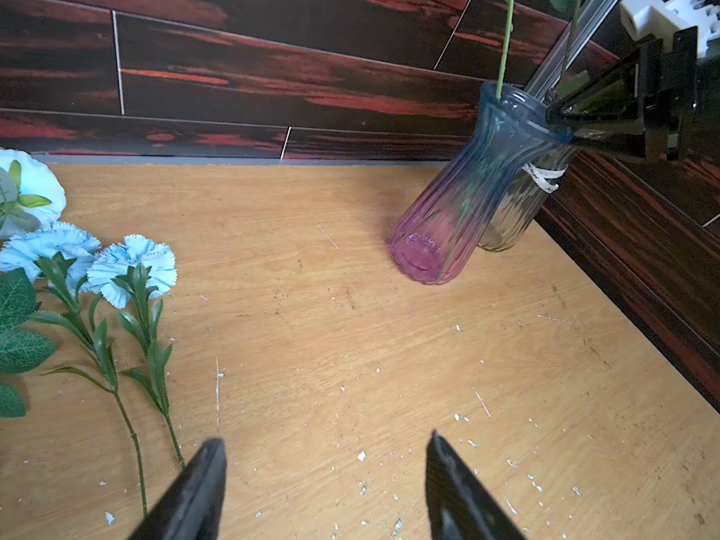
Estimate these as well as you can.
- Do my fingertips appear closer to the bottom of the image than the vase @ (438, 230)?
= Yes
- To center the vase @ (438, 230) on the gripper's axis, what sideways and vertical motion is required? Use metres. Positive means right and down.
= 0.147, 0.079
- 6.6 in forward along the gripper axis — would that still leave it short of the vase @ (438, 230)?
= Yes
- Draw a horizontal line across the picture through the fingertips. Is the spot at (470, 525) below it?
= Yes
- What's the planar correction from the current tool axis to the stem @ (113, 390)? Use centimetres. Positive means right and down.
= -15.9, 12.3
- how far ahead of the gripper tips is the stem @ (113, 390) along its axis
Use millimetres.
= 136
